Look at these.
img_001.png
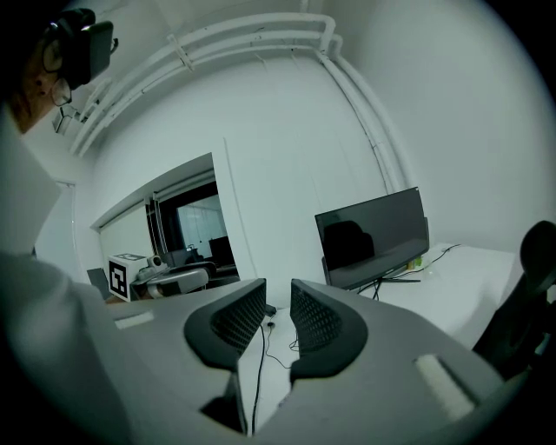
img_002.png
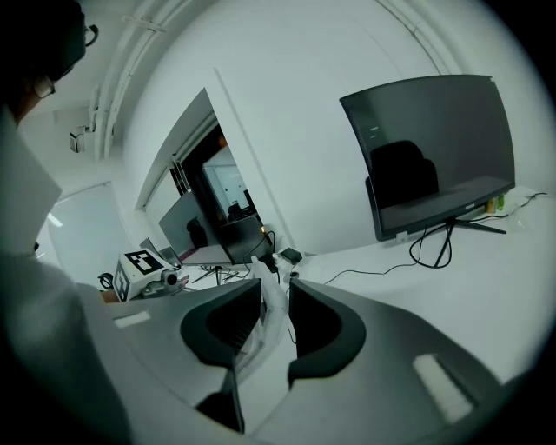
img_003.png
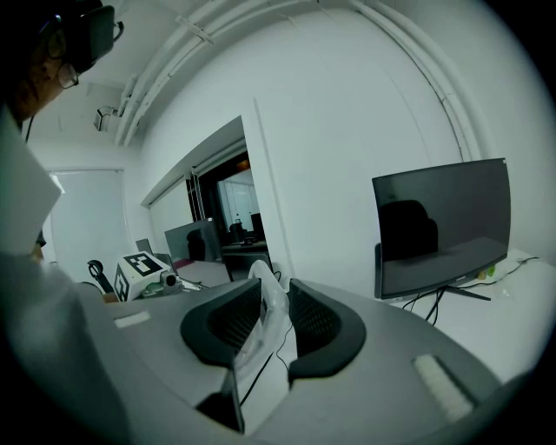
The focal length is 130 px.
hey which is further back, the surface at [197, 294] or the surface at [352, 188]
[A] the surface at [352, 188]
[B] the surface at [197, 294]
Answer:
[A]
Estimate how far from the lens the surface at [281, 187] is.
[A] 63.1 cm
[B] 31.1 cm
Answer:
[A]
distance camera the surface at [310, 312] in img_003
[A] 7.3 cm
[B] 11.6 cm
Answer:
[A]
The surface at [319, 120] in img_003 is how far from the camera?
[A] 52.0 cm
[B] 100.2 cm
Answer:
[A]
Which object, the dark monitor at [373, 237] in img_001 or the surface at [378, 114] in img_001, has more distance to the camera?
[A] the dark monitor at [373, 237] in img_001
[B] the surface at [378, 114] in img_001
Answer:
[B]
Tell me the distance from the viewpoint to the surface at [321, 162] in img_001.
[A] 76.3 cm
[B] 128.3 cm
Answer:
[A]
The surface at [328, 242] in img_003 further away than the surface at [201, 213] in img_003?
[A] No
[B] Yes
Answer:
[A]
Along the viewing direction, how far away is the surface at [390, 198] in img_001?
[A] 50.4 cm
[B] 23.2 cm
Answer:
[A]
